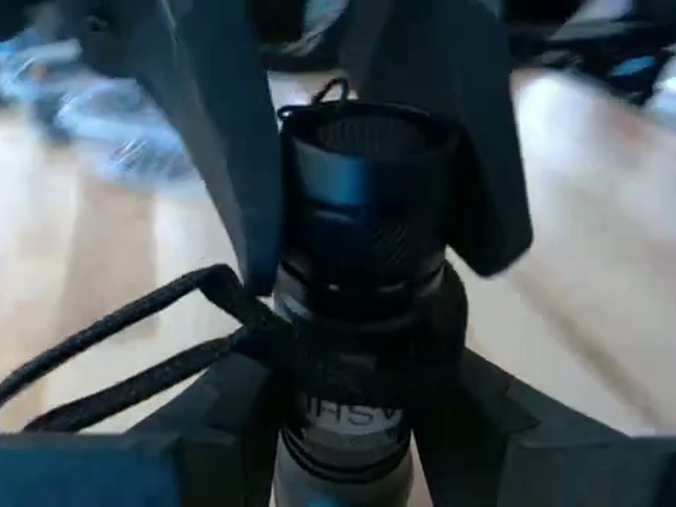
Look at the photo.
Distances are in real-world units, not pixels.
1. How much is the distance from point (358, 140) to point (668, 242)? Reply in plain English.
Somewhere around 269 mm.
2. How much is the distance from point (464, 445) to point (540, 304)? Reply in plain English.
Somewhere around 173 mm.
3. How much is the distance from point (509, 124) to point (634, 128)? Reply in plain English.
Somewhere around 393 mm.
4. Is point (668, 242) less than 670 mm from the camera? Reply YES or NO.
YES
